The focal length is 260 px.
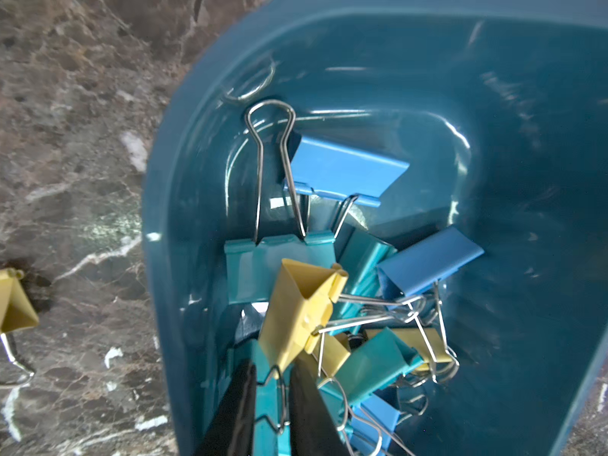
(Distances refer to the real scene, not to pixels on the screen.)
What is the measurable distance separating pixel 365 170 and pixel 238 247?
63 millimetres

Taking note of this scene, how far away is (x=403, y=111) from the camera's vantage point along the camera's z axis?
12.0 centimetres

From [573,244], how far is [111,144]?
188mm

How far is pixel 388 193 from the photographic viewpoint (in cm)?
13.6

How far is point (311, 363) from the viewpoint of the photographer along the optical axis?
12.7cm

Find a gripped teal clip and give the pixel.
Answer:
(270, 399)

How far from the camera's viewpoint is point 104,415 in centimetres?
12.9

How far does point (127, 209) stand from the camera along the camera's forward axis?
0.10 metres

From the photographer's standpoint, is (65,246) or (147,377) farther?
(147,377)

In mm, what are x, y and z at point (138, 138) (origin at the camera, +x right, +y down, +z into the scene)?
(-68, -35, 98)

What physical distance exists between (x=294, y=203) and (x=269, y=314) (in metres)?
0.05

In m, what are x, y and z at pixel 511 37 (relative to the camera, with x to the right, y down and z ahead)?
(0.050, -0.044, 0.069)

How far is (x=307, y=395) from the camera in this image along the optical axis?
0.247 feet

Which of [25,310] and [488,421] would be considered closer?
[25,310]

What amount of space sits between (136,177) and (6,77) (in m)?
0.05

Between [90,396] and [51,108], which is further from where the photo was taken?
[90,396]

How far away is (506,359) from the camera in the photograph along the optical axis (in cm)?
14.4

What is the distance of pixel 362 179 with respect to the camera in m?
0.12
